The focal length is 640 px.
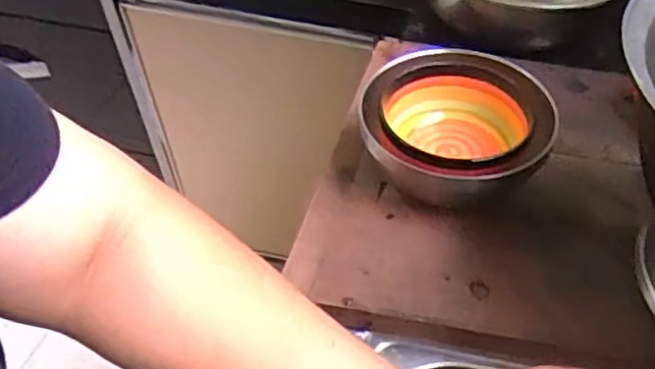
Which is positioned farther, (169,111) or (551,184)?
(169,111)

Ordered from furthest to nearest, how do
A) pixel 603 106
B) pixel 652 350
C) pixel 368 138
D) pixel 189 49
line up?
1. pixel 189 49
2. pixel 603 106
3. pixel 368 138
4. pixel 652 350

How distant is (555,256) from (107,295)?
36.7 cm

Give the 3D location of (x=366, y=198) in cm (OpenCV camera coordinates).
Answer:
(3.9, 1.4, 59.7)

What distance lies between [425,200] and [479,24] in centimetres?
32.8

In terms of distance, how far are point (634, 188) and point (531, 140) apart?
144 mm

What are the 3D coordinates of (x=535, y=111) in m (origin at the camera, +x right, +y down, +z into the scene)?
(0.206, -0.072, 0.606)

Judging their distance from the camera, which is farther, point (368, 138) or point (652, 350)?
point (368, 138)

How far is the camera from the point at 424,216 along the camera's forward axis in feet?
1.90

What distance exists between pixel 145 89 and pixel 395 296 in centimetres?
83.8

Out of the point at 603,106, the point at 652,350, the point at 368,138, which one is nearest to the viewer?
the point at 652,350

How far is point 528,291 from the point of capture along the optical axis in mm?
516

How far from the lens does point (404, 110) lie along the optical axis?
2.080ft

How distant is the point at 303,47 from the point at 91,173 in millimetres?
716

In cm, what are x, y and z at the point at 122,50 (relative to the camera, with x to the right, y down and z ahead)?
(-33.5, -22.5, 117.8)

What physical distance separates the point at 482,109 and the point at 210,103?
674 millimetres

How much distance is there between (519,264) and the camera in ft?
1.75

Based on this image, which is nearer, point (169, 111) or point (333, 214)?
point (333, 214)

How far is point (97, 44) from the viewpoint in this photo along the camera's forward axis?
1182mm

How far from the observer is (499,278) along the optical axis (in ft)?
1.73

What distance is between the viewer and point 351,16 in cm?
91.4

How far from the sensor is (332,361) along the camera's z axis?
342mm

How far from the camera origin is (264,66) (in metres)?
1.08
